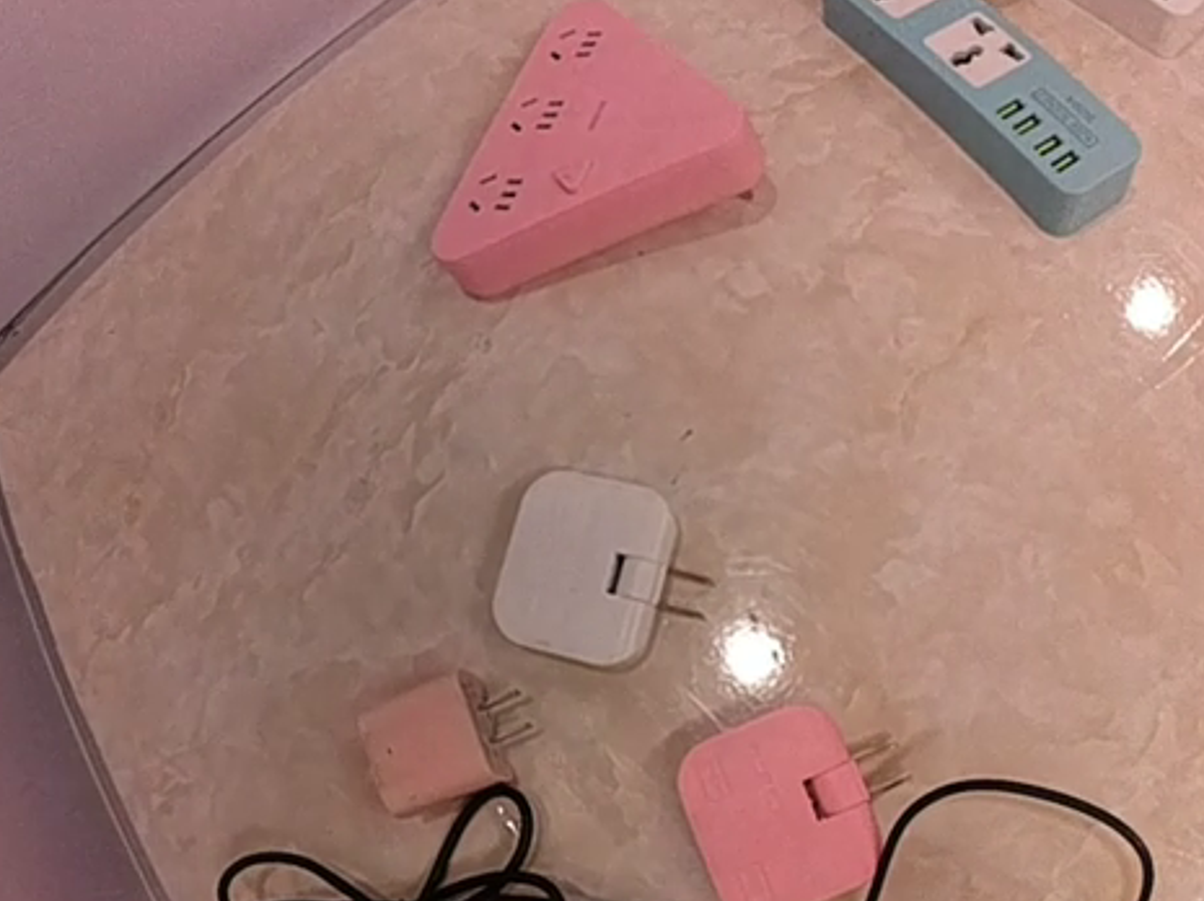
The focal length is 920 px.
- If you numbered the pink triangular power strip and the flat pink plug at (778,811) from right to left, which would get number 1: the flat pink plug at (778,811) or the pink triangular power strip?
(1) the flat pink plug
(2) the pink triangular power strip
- (1) the flat pink plug
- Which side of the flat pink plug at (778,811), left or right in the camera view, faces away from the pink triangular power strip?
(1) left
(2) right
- (2) right
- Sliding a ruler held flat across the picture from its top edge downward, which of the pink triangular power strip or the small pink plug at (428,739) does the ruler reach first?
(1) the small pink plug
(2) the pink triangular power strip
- (2) the pink triangular power strip
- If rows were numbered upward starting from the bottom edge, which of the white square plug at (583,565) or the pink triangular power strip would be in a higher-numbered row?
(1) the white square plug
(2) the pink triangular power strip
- (2) the pink triangular power strip
